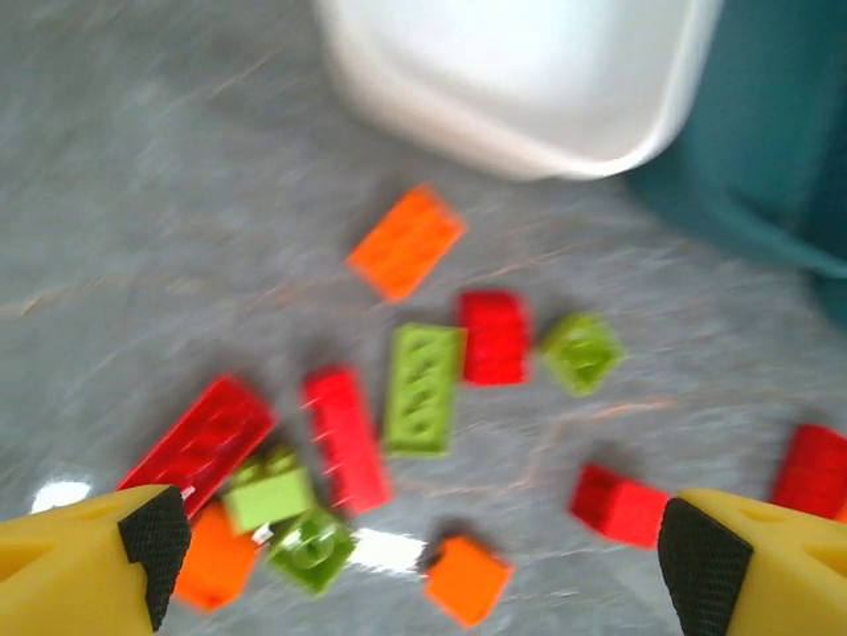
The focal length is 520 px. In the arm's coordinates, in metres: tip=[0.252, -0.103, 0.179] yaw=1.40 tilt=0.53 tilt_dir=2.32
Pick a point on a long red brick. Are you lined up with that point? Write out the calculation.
Long red brick: at (200, 444)
Where the gripper would land: (319, 390)
Error right in the image: about -0.050 m
Error up in the image: about -0.022 m
Image right, in the arm's axes = (cos(yaw), sin(yaw)) = (cos(1.40), sin(1.40)) = (0.170, 0.985)
Image up, in the arm's axes = (-sin(yaw), cos(yaw)) = (-0.985, 0.170)
Move = error right * image right + error up * image up = -0.050 * (0.170, 0.985) + (-0.022) * (-0.985, 0.170) = (0.013, -0.053) m
Target = tip + move = (0.252, -0.103) + (0.013, -0.053) = (0.265, -0.156) m
Length of the move = sqrt(0.013^2 + (-0.053)^2) = 0.055 m
Lined up (within 0.02 m)? 0.055 >= 0.02, so no
